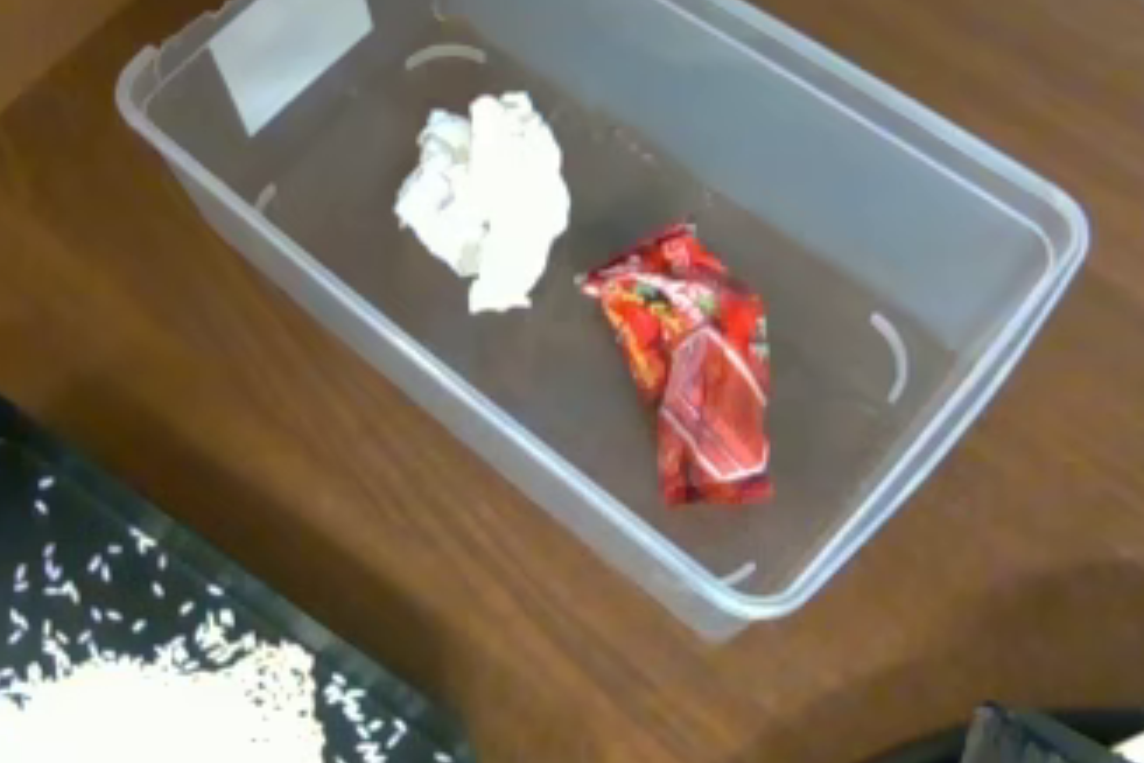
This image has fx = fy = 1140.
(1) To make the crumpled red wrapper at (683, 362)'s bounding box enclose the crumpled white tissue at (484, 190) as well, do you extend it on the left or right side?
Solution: left
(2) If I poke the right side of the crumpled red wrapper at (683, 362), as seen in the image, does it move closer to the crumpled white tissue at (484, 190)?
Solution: yes
